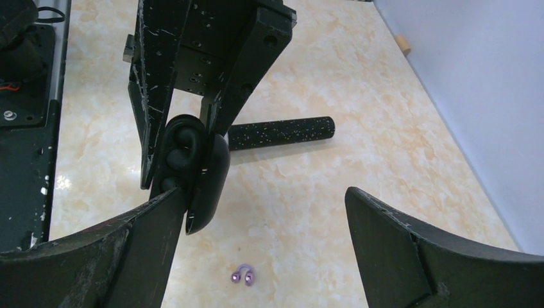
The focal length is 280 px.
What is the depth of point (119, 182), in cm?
37.7
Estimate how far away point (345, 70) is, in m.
0.60
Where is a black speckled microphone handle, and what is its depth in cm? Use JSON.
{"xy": [278, 133], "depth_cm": 43.9}
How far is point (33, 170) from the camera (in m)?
0.36
